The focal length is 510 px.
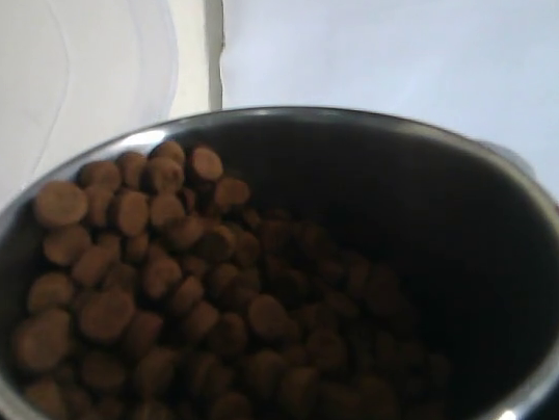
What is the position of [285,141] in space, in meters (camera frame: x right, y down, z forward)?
(0.001, -0.016, 0.117)

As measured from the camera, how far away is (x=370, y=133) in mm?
111

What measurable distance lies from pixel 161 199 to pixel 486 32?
0.268 metres

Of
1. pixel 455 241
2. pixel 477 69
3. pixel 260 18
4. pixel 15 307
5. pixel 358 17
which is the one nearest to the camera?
pixel 15 307

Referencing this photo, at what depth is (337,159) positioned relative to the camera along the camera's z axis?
0.116 meters

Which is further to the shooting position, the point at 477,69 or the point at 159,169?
the point at 477,69

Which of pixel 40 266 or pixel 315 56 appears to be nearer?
pixel 40 266

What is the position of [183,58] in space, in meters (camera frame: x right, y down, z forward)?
(-0.075, -0.118, 0.395)

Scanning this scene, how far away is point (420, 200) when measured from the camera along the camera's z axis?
11.0cm

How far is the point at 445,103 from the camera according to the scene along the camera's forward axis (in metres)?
0.323

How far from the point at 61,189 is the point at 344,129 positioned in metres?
0.059

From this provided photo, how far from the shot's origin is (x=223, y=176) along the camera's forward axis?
0.391ft

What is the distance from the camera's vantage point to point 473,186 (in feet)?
0.330

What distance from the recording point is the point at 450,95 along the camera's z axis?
320mm

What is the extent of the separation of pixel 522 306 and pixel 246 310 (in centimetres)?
4.6

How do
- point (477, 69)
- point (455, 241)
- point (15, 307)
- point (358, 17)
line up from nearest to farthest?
1. point (15, 307)
2. point (455, 241)
3. point (477, 69)
4. point (358, 17)

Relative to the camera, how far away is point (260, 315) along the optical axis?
0.302ft

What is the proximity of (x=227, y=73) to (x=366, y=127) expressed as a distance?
0.315m

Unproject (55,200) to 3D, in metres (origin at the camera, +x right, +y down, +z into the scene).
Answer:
(-0.041, -0.002, 0.092)

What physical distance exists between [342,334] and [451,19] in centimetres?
28.2

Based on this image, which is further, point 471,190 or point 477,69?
point 477,69

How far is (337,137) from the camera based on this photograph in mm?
114
